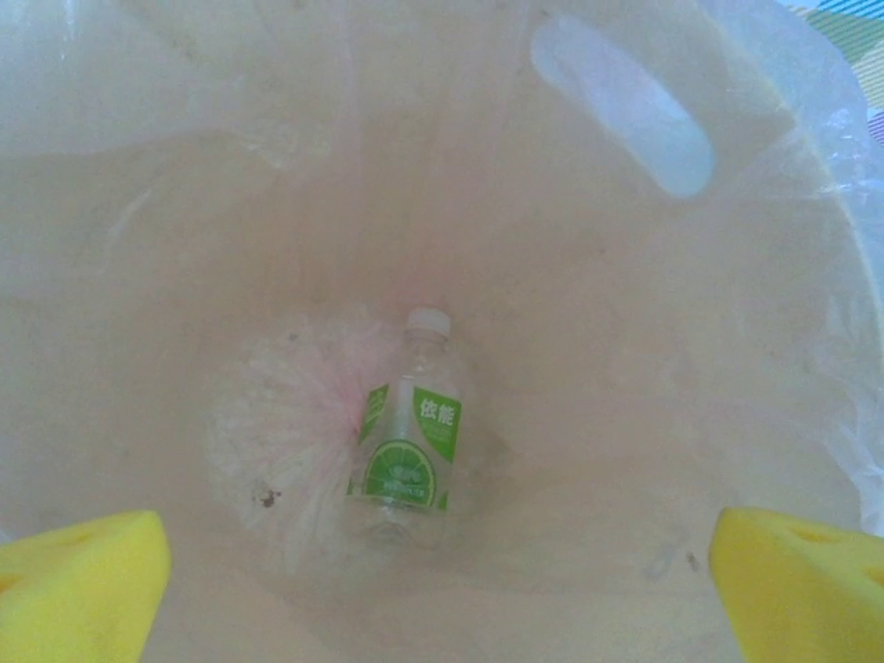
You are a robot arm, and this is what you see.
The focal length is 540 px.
Compared with the bin seen at (622, 415), the jaws are further to the left in the image.
Compared with the jaws, the translucent plastic bag seen at (622, 97) is further to the right in the image.
The vertical direction in the image that takes the gripper away from the translucent plastic bag seen at (622, 97) is down.
Sliding the bin seen at (622, 415) over to the translucent plastic bag seen at (622, 97) would move it in the image in this vertical direction: up.
